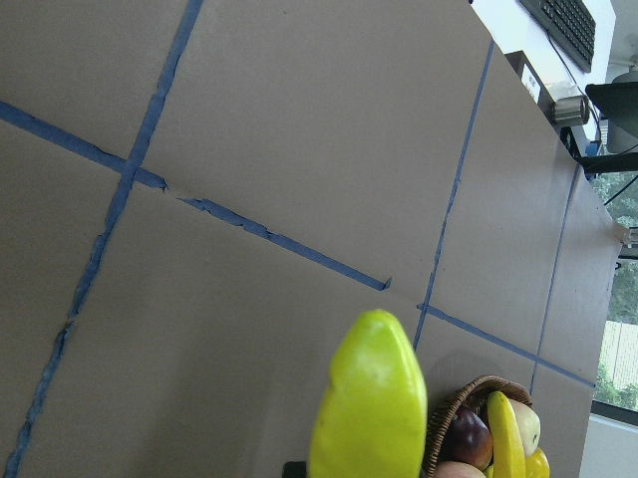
What distance separates the point at 86,396 from the camera? I need it in centimetres. Leave out the unit. 30.8
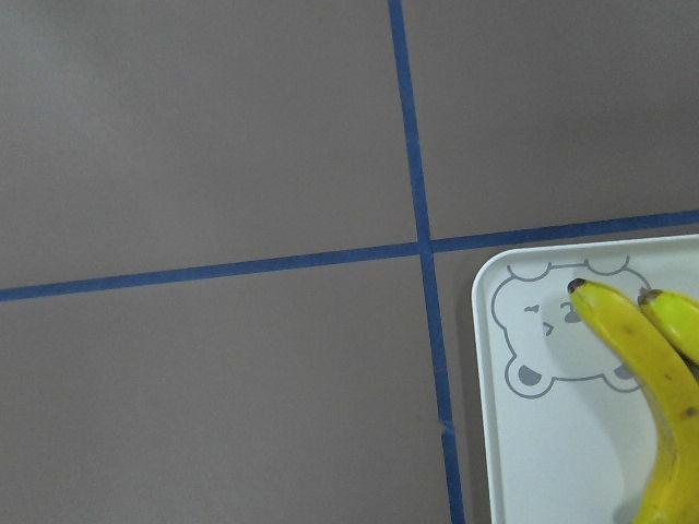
What distance separates the point at 698,438 from the camera? I need it in centimetres. Leave out the unit. 33.1
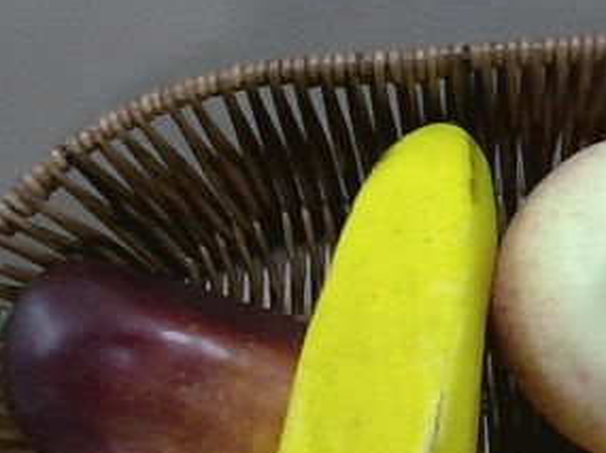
What distance separates the point at 149,413 from the camera? I need it in centimetres. Leave out the unit. 23.5
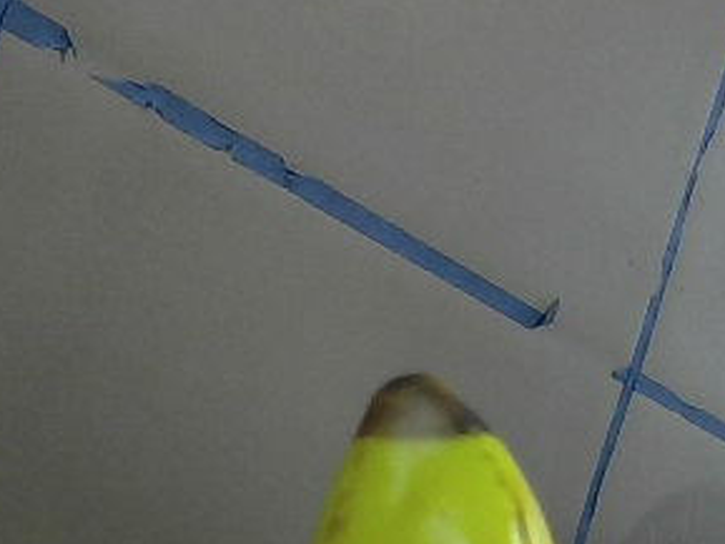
What distance separates the point at 676,339 from the camera? I need it in centimetres. Leave out the unit. 64.0
